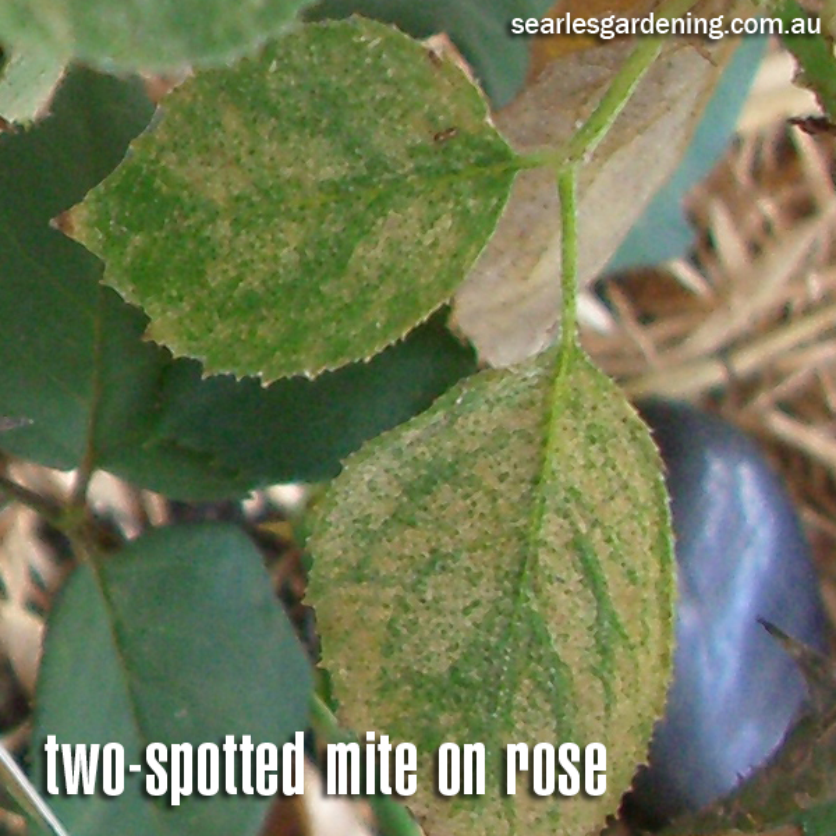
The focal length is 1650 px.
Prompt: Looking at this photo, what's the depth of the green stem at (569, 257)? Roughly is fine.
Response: 15 cm

